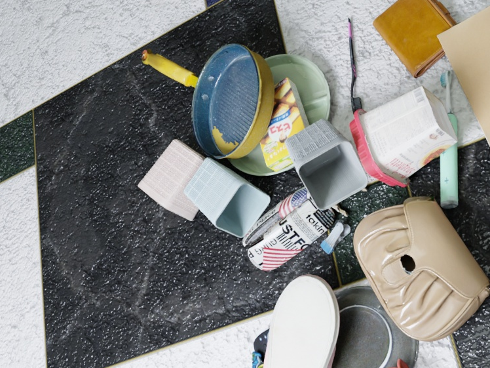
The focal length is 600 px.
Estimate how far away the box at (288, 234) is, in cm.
100.5
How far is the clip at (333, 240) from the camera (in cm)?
97.3
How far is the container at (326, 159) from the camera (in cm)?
93.2
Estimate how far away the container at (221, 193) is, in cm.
104.3
